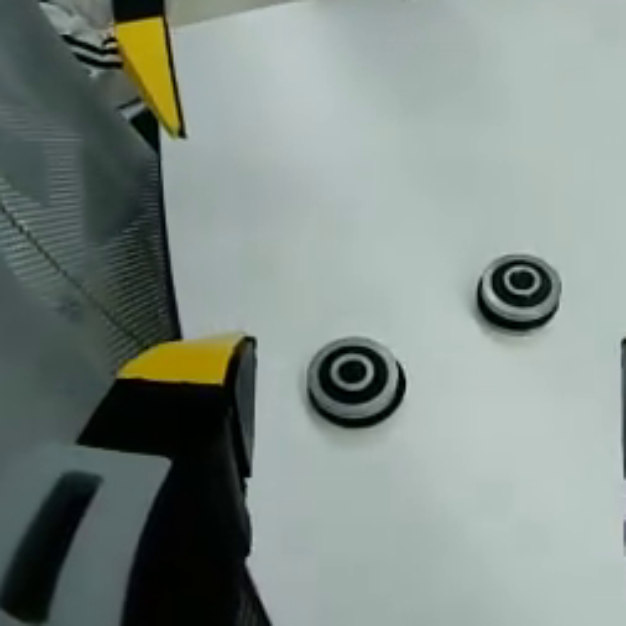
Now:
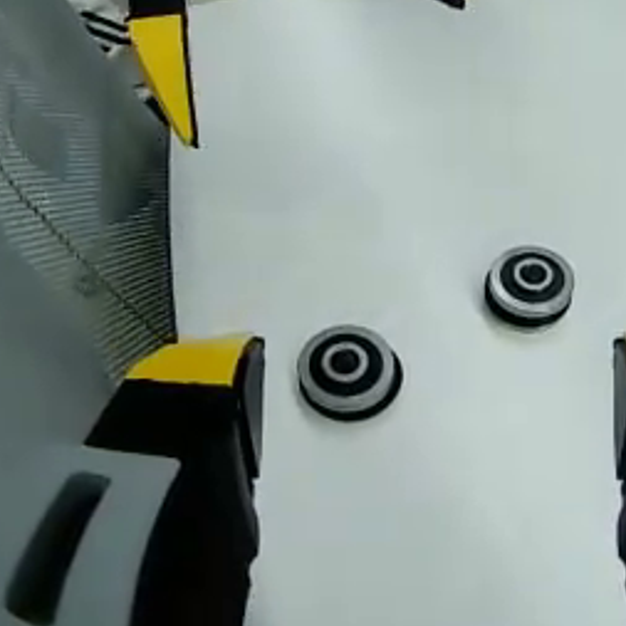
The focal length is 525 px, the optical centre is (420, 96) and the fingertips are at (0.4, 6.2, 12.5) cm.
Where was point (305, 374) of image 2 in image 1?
[314, 384]
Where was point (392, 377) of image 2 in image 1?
[396, 384]
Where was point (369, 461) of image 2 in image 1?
[375, 467]
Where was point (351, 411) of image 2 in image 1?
[358, 418]
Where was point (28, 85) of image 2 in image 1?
[20, 116]
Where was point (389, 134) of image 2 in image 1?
[372, 148]
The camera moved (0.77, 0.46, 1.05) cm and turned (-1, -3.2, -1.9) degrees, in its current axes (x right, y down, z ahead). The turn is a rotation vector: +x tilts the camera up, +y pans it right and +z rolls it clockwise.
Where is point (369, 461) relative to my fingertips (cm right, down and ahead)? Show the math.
In image 1: (375, 467)
Lens distortion: significant, but it mostly cancels in the depth
With the camera's turn undone = (375, 467) rotated by (1, 3.2, 1.9) degrees = (393, 451)
Disparity in x = 393 - 369 = 24 px
Pixels from centre = 393 - 420 = -27 px
Depth = (focal length × move right - pixels from centre × move ahead) / disparity = (525 × 0.77 - (-27) × 1.05) / 24 = (404.25 - (-28.35)) / 24 = 432.6 / 24 = 18.0 cm
Right of the camera ≈ -2.1 cm
Down from the camera ≈ 15.3 cm
Offset = (right, down, depth) - fingertips = (-2.1, 15.3, 18.0) - (0.4, 6.2, 12.5) = (-2.5, 9.1, 5.5) cm
If I closed now, would that point be between the fingertips? no
